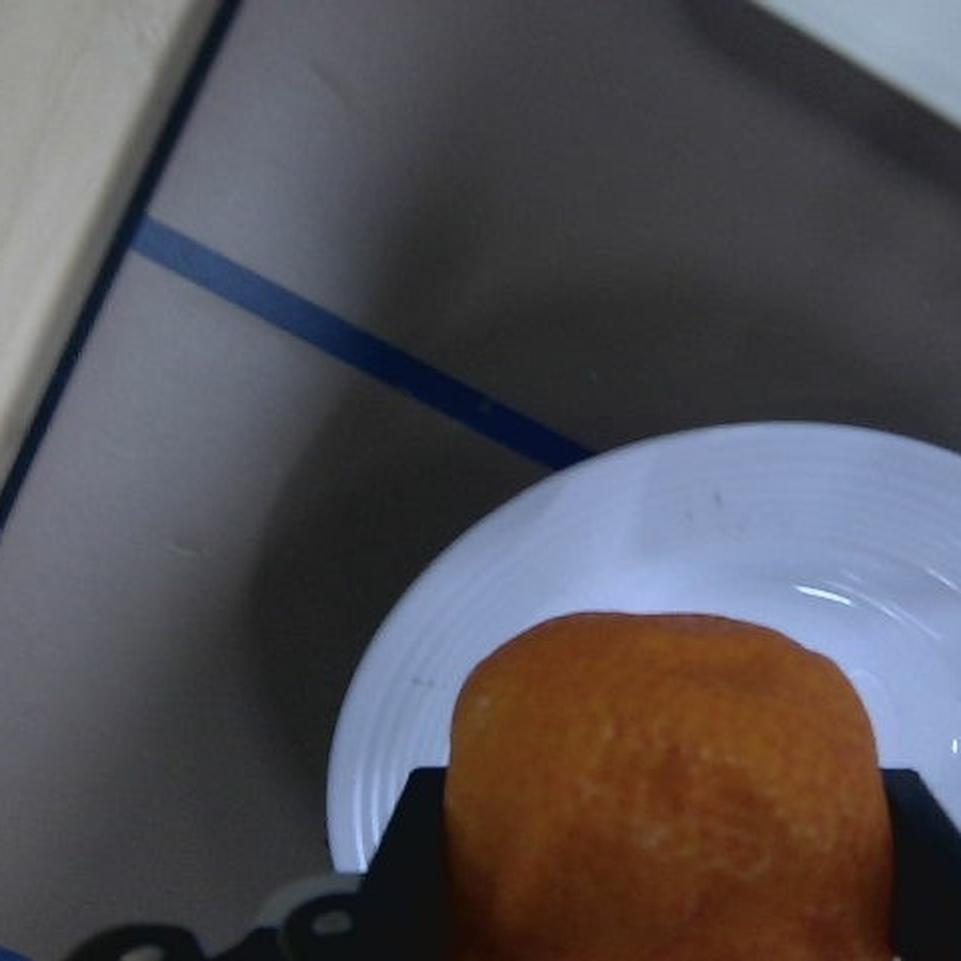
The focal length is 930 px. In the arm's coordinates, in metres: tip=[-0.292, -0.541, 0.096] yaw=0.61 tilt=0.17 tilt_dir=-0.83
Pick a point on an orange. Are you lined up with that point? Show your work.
Orange: pixel (667, 785)
Spot straight below the gripper: (627, 615)
Gap right in the picture: about -0.001 m
Gap up in the picture: about 0.026 m (measured in the arm's xy plane; from this camera angle, the point appears below the landing spot)
Picture right, in the arm's axes = (cos(yaw), sin(yaw)) = (cos(0.61), sin(0.61)) = (0.820, 0.573)
Picture up, in the arm's axes = (-sin(yaw), cos(yaw)) = (-0.573, 0.820)
Move = gap right * picture right + gap up * picture up = -0.001 * (0.820, 0.573) + 0.026 * (-0.573, 0.820) = (-0.016, 0.021) m
New position = tip + move = (-0.292, -0.541) + (-0.016, 0.021) = (-0.308, -0.520) m
Distance to move = sqrt((-0.016)^2 + 0.021^2) = 0.026 m
Lined up (within 0.02 m)? 0.026 >= 0.02, so no
